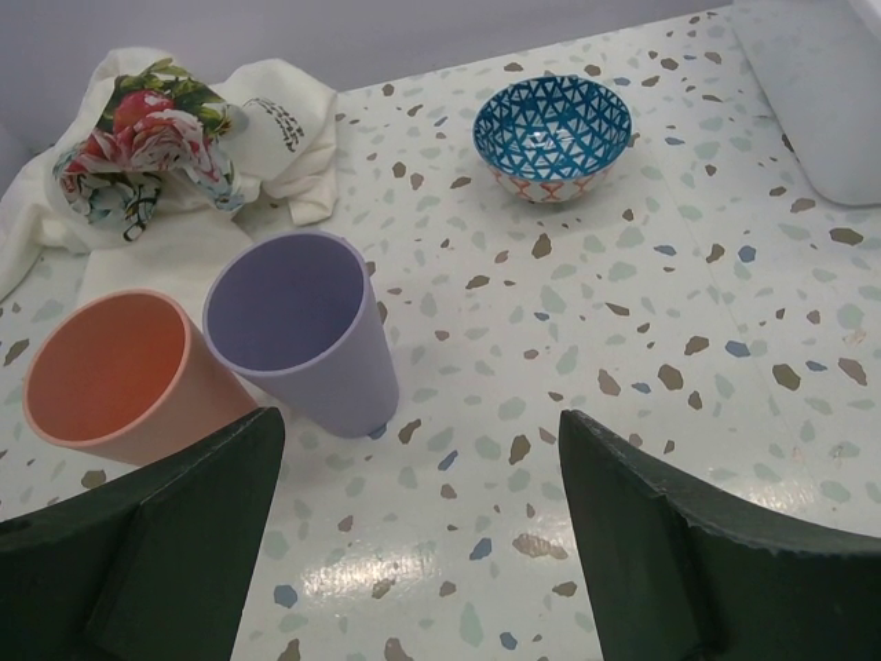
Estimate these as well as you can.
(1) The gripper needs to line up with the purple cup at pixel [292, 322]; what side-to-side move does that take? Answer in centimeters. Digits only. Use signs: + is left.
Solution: +8.7
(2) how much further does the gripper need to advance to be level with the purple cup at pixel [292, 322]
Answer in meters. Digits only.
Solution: 0.145
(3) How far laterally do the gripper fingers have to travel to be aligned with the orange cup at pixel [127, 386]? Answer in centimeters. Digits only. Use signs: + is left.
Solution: +18.3
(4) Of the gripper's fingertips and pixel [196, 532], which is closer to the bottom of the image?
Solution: Pixel [196, 532].
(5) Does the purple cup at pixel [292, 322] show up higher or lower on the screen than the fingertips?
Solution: Higher.
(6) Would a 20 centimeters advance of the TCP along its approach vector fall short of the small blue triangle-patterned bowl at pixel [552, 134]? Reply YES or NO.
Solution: YES.
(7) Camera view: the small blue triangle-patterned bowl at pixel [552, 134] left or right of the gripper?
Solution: right
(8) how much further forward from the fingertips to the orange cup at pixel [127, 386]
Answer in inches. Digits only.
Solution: 4.3
